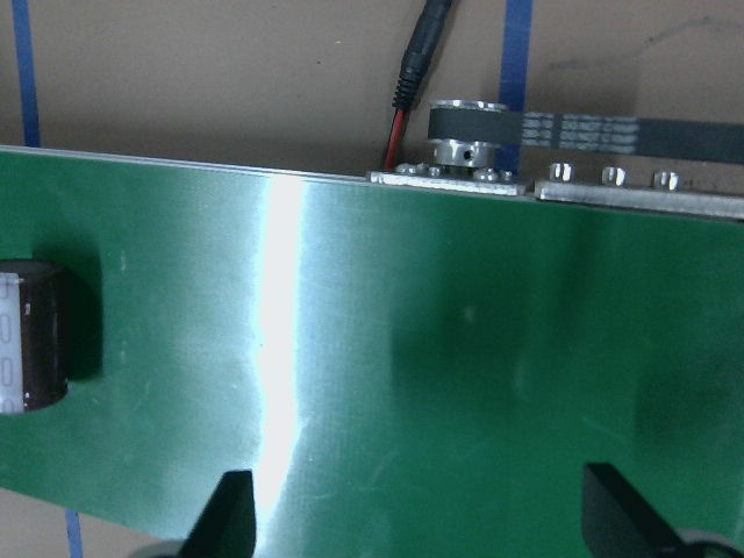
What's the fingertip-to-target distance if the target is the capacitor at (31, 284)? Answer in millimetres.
Distance is 147 millimetres.

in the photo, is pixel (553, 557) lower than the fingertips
Yes.

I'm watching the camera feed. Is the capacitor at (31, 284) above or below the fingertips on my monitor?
The capacitor at (31, 284) appears above the fingertips in the picture.

